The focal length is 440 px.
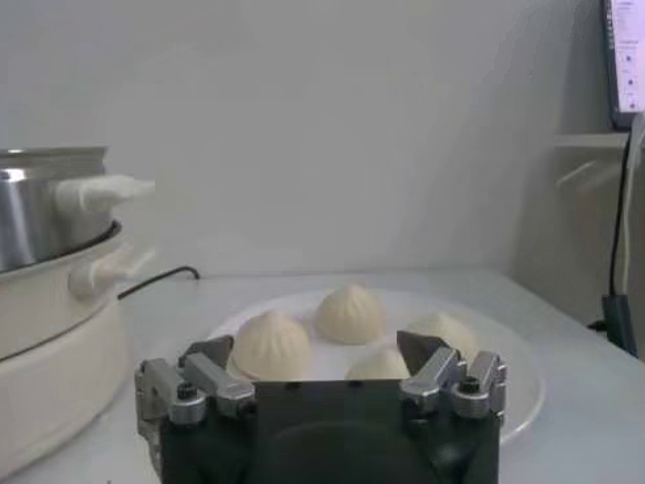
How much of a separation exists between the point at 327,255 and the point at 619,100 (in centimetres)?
47.5

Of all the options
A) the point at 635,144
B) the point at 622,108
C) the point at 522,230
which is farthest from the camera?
the point at 522,230

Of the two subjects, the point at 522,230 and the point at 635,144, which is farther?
the point at 522,230

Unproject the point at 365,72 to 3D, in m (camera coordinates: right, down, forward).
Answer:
(0.065, -0.257, 0.669)

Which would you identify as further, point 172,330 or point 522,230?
point 522,230

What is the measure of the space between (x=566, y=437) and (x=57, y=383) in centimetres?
38.0

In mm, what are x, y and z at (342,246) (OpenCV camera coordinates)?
(32, 8, 724)

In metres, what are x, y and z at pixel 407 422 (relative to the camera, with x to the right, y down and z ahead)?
(0.027, 0.058, 0.140)

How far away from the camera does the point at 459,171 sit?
715 millimetres

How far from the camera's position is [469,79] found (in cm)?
68.5

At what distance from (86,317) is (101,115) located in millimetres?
430

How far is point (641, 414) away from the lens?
35.6cm

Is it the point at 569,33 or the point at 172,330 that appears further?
the point at 569,33

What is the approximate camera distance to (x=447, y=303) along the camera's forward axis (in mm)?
558

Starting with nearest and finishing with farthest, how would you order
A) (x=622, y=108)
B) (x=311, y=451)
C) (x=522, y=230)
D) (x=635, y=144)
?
1. (x=311, y=451)
2. (x=635, y=144)
3. (x=622, y=108)
4. (x=522, y=230)

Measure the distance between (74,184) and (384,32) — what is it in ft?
1.716

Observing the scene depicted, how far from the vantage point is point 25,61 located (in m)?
0.620

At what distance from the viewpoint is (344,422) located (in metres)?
0.131

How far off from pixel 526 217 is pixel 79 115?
73.1cm

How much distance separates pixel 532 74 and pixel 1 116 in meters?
0.816

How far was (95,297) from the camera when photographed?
13.01 inches

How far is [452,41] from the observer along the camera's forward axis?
2.201ft

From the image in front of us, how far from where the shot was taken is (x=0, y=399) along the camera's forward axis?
0.897 feet
